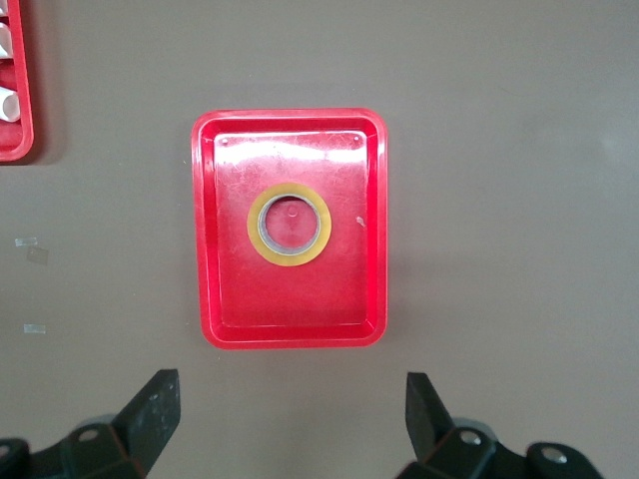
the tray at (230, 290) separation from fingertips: 427 millimetres
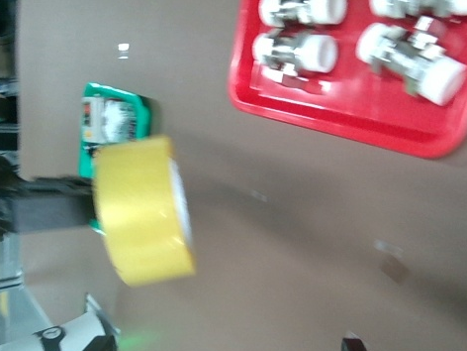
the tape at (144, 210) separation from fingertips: 155 millimetres
